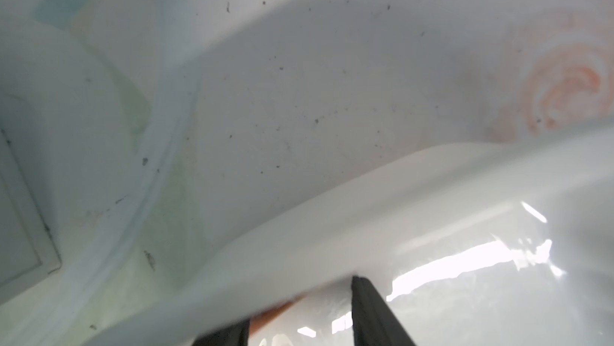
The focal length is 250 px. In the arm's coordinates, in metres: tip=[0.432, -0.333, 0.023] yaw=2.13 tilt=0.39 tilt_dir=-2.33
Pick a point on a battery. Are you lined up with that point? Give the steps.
Battery: pixel (276, 312)
Going straight down, the gripper lands at: (302, 280)
Offset right in the image ≈ -0.010 m
Offset up in the image ≈ -0.013 m
Image right, in the arm's axes = (cos(yaw), sin(yaw)) = (cos(2.13), sin(2.13)) = (-0.531, 0.848)
Image up, in the arm's axes = (-sin(yaw), cos(yaw)) = (-0.848, -0.531)
Move = offset right × image right + offset up × image up = -0.010 × (-0.531, 0.848) + (-0.013) × (-0.848, -0.531) = (0.016, -0.002) m
New position = tip + move = (0.432, -0.333) + (0.016, -0.002) = (0.448, -0.335) m
Distance to move = √(0.016² + (-0.002)²) = 0.016 m
Lined up (within 0.02 m)? 0.016 < 0.02, so yes
